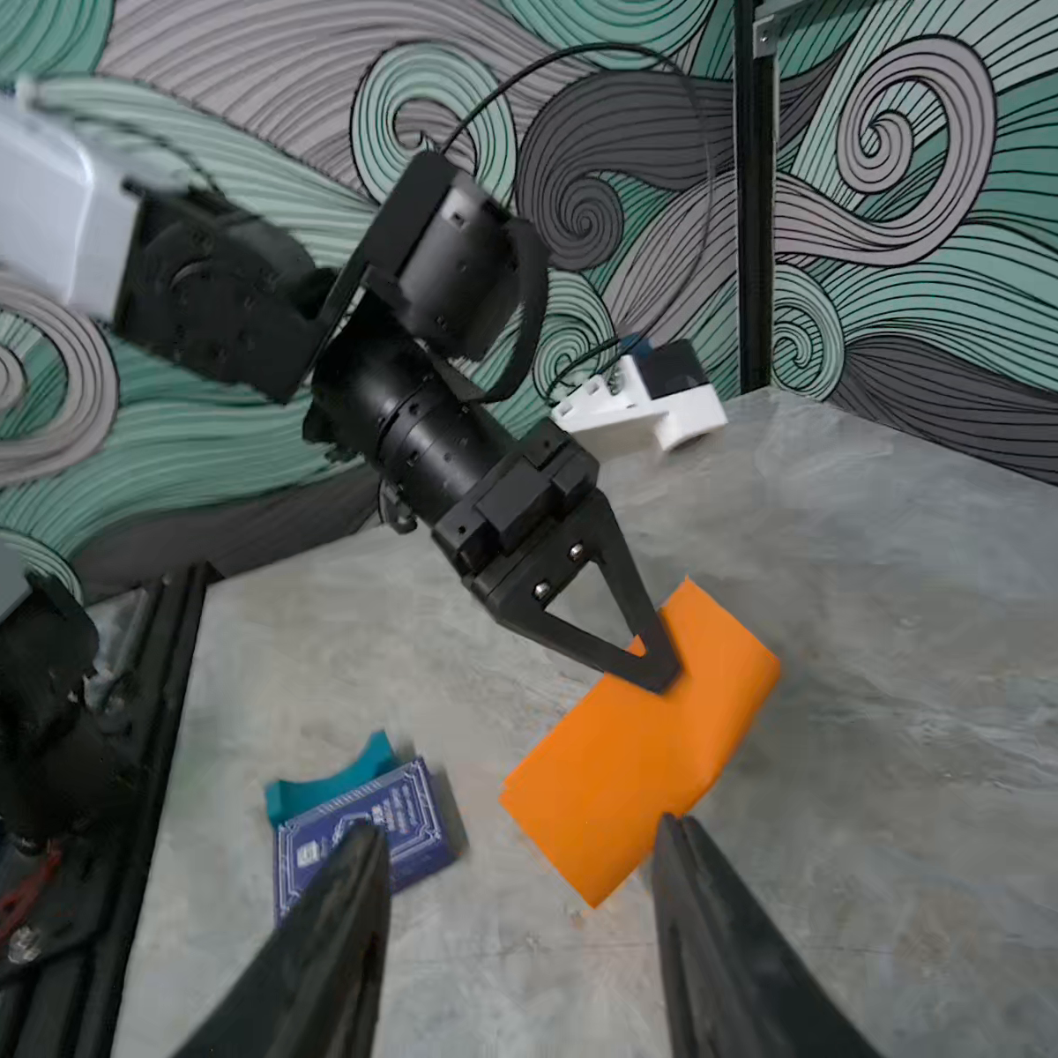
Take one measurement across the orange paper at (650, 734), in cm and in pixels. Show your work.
True size ~ 11.5 cm
Endpoints: (544, 853), (747, 629)
Size in pixels = sqrt((747 - 544)**2 + (853 - 629)**2) = 302 px
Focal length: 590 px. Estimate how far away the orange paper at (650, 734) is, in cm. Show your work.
Distance = focal length * true size / size in pixels = 590 * 11.5 / 302 = 22.5 cm
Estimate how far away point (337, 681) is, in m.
0.487
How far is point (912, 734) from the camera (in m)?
0.327
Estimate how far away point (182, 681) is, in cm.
53.6
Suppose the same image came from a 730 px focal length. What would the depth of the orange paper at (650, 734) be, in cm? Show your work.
Distance = focal length * true size / size in pixels = 730 * 11.5 / 302 = 27.8 cm
